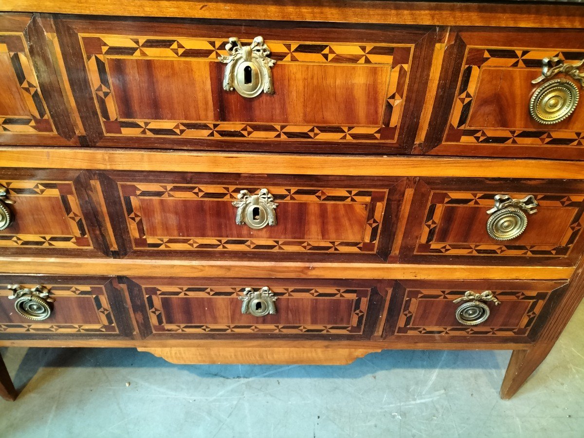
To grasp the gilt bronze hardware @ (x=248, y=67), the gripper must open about eight centimetres.
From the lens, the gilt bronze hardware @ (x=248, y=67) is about seventy-three centimetres away.
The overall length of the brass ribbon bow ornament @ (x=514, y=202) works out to seven centimetres.
